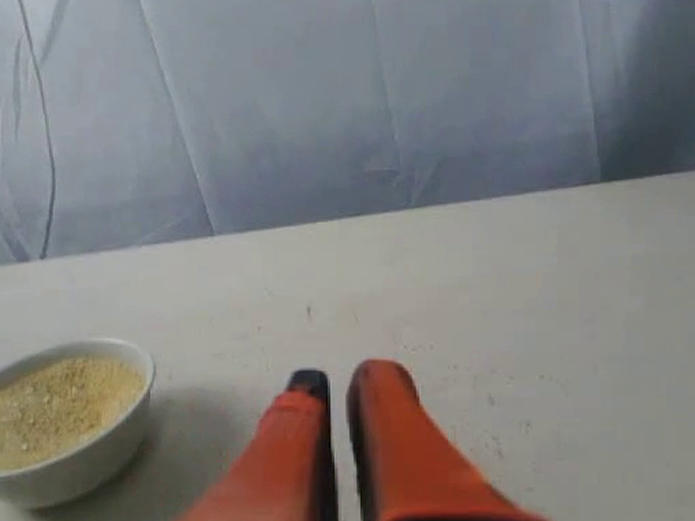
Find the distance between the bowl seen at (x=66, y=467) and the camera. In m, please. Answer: 0.361
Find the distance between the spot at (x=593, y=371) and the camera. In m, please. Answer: 0.434
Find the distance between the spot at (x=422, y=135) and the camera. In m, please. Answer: 0.788
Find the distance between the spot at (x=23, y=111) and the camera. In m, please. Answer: 0.812
